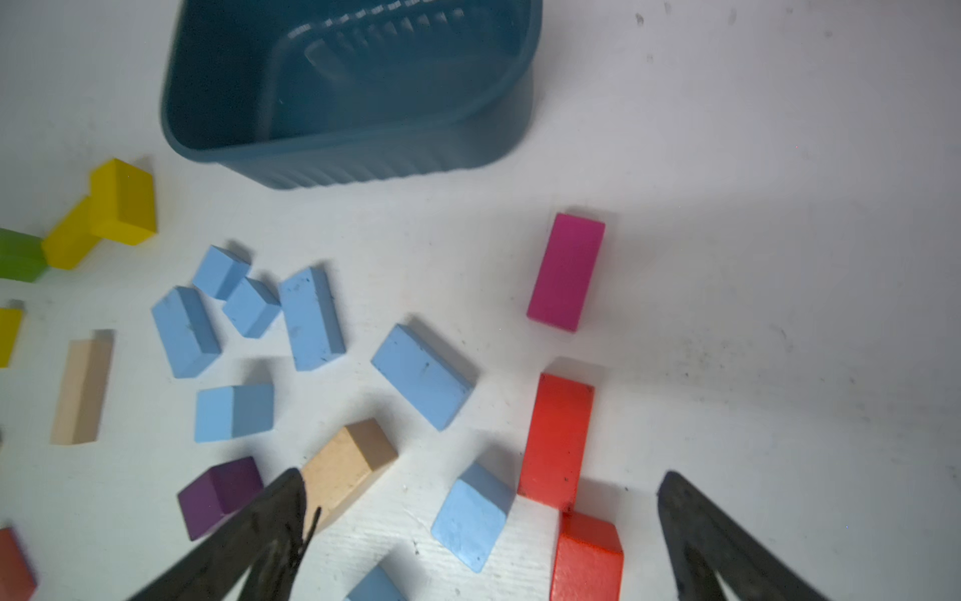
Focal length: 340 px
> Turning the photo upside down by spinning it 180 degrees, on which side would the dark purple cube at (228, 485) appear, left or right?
Right
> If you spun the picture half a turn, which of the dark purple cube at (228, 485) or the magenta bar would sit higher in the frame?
The dark purple cube
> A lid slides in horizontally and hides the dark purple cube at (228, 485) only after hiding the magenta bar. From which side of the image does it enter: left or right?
Right
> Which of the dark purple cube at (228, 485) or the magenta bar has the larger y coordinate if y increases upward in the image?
The magenta bar
